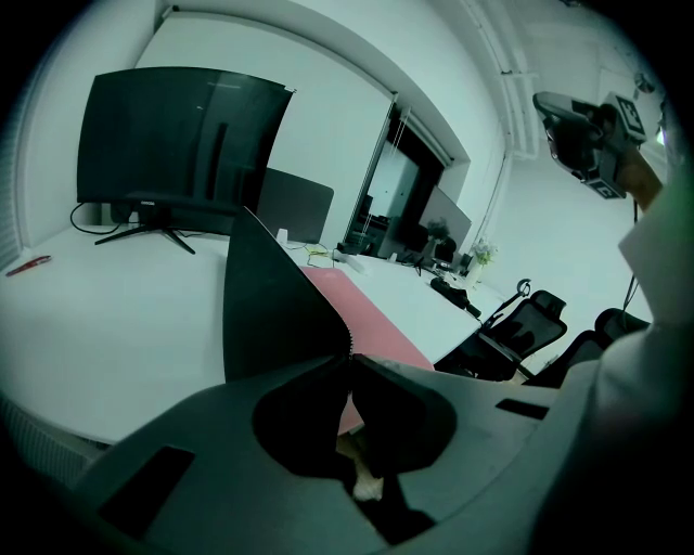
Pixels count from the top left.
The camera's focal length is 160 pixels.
Can you tell me whether the spot at 383,326 or the spot at 421,288 is closer to the camera?
the spot at 383,326
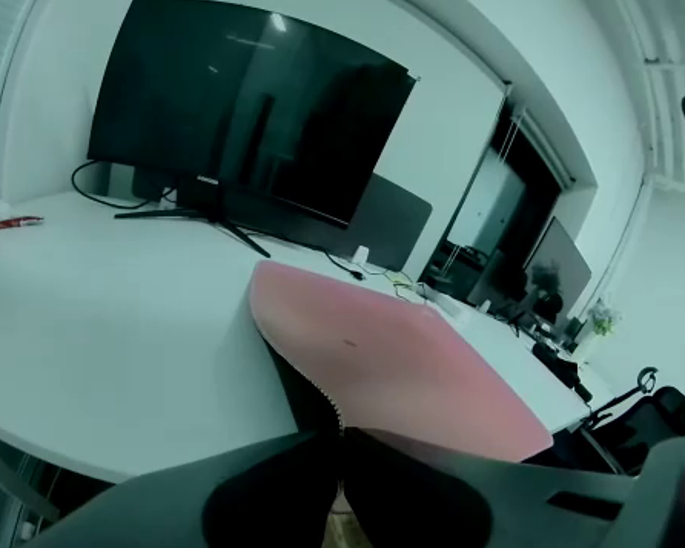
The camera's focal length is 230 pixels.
Can you tell me whether the dark monitor at 246,112 or the spot at 143,194 is closer to the camera?
the dark monitor at 246,112
